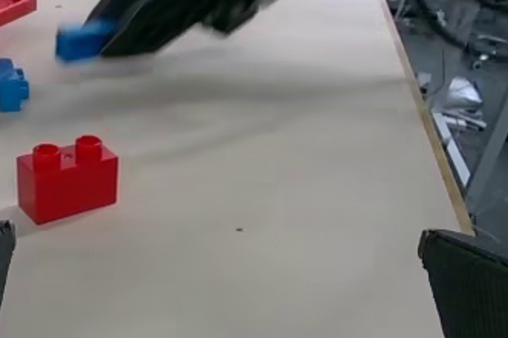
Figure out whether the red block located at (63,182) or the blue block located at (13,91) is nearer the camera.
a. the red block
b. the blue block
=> a
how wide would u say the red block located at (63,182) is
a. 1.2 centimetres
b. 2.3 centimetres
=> b
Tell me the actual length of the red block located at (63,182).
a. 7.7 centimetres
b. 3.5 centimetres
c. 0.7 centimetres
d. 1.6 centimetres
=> b
